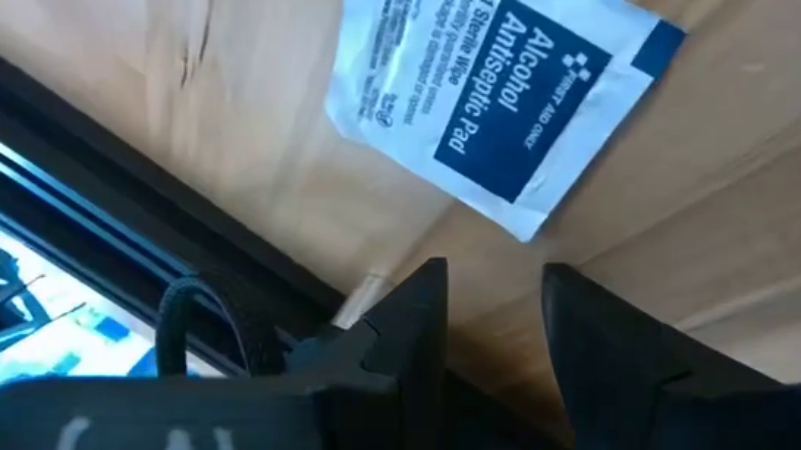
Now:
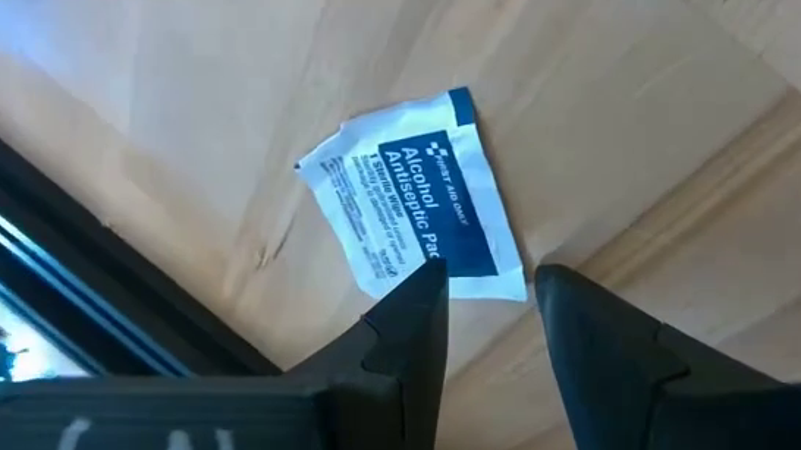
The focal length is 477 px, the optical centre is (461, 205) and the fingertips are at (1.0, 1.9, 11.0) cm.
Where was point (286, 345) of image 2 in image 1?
[237, 189]
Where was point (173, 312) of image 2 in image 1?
[95, 159]
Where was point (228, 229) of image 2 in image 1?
[132, 22]
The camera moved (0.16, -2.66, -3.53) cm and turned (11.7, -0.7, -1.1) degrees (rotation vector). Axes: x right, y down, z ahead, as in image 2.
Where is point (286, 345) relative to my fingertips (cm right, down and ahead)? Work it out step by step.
In image 1: (237, 189)
Lens distortion: small
With the camera's turn undone = (237, 189) rotated by (-11.7, 0.7, 1.1) degrees = (241, 283)
Disparity in y = 283 - 345 = -62 px
Pixels from centre = 283 - 205 = 78 px
Depth = (focal length × move down - pixels from centre × move ahead) / disparity = (477 × (-2.66) - 78 × (-3.53)) / (-62) = (-1268.82 - (-275.34)) / (-62) = -993.48 / (-62) = 16.0 cm
Right of the camera = (x - centre x) × depth / focal length = (286 - 461) × 16.0 / 477 = -5.9 cm
Down from the camera = (y - centre y) × depth / focal length = (345 - 205) × 16.0 / 477 = 4.7 cm
Offset = (right, down, depth) - fingertips = (-5.9, 4.7, 16.0) - (1.0, 1.9, 11.0) = (-6.9, 2.8, 5.0) cm
Would the fingertips close on that exact spot? no
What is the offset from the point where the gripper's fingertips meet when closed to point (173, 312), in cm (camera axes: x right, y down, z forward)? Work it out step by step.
In image 1: (95, 159)
Lens distortion: small
With the camera's turn undone = (95, 159) rotated by (-11.7, 0.7, 1.1) degrees = (104, 250)
Disparity in x = 104 - 173 = -69 px
Pixels from centre = 104 - 461 = -357 px
Depth = (focal length × move right - pixels from centre × move ahead) / disparity = (477 × 0.16 - (-357) × (-3.53)) / (-69) = (76.32 - 1260.21) / (-69) = -1183.89 / (-69) = 17.2 cm
Right of the camera = (x - centre x) × depth / focal length = (173 - 461) × 17.2 / 477 = -10.4 cm
Down from the camera = (y - centre y) × depth / focal length = (312 - 205) × 17.2 / 477 = 3.9 cm
Offset = (right, down, depth) - fingertips = (-10.4, 3.9, 17.2) - (1.0, 1.9, 11.0) = (-11.4, 2.0, 6.2) cm
Would the fingertips close on that exact spot? no
